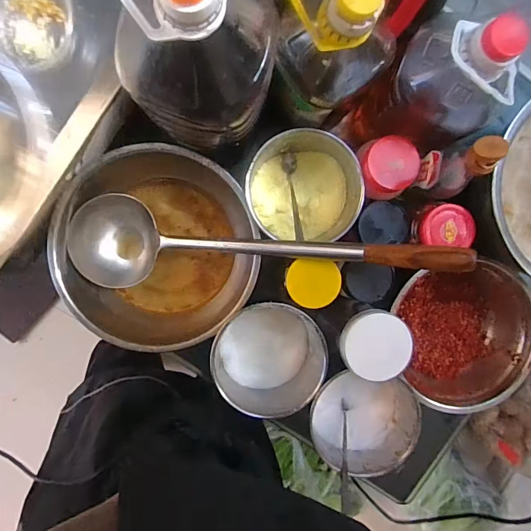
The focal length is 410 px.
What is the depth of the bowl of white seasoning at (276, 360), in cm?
58.3
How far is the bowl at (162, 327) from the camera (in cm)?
58.3
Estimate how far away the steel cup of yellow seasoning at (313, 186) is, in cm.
57.6
